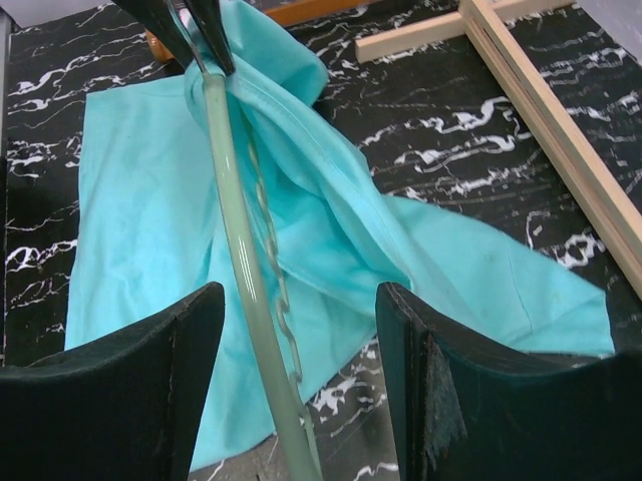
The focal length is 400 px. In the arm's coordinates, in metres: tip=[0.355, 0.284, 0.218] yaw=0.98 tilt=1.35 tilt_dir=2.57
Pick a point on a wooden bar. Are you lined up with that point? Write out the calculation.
Wooden bar: at (444, 27)
Spot straight below the gripper: (332, 369)
Offset right in the picture: about 0.141 m
Offset up in the picture: about 0.369 m
Picture right, in the arm's axes = (cos(yaw), sin(yaw)) = (cos(0.98), sin(0.98)) = (0.557, 0.830)
Picture up, in the arm's axes = (-sin(yaw), cos(yaw)) = (-0.830, 0.557)
Move = offset right * picture right + offset up * picture up = 0.141 * (0.557, 0.830) + 0.369 * (-0.830, 0.557) = (-0.228, 0.323) m
New position = tip + move = (0.355, 0.284) + (-0.228, 0.323) = (0.127, 0.607) m
Distance to move = sqrt((-0.228)^2 + 0.323^2) = 0.395 m
Lined up (within 0.02 m)? 0.395 >= 0.02, so no
